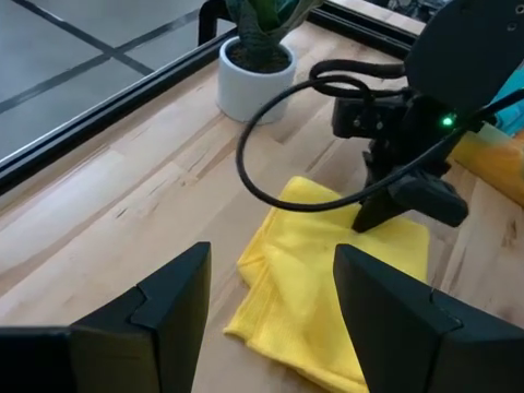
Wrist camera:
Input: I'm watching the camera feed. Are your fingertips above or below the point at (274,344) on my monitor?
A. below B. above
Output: B
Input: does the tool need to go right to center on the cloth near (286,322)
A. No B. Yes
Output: B
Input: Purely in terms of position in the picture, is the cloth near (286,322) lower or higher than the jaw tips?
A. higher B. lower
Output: B
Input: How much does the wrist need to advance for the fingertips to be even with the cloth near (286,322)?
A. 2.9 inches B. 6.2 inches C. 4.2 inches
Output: B
